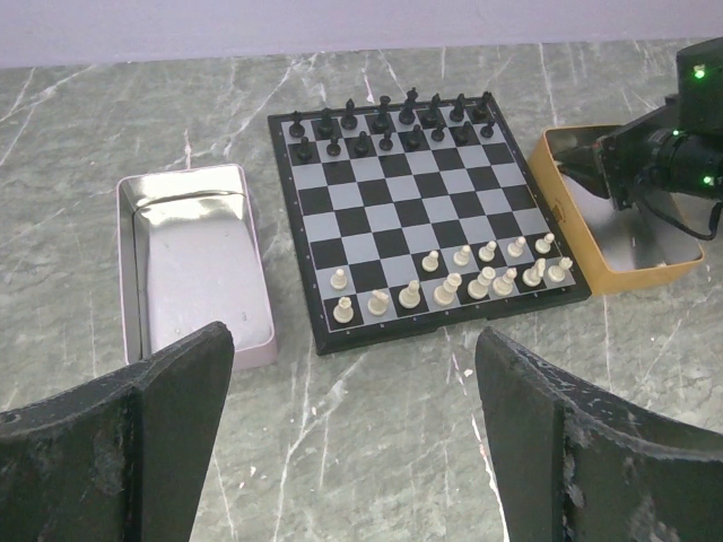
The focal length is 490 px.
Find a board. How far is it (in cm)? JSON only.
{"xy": [395, 203], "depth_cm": 51.4}
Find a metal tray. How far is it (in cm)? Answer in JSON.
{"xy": [189, 254], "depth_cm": 47.5}
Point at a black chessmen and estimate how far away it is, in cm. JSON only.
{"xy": [295, 130], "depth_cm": 54.0}
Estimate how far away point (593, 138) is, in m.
0.580
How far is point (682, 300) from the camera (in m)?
0.522
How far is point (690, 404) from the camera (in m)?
0.465
